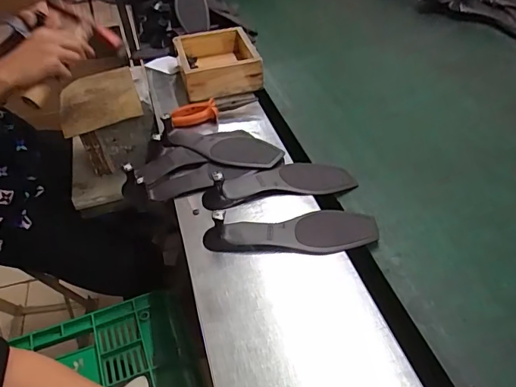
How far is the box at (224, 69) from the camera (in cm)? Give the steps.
Edge pixels: (179, 70), (261, 57)
Physical size ≈ 17.0 cm
Size in pixels = √((261 - 179)² + (70 - 57)²) = 83 px
Focal length ≈ 440 px
Distance from the camera = focal length × physical size / size in pixels = 440 × 17.0 / 83 = 90.1 cm
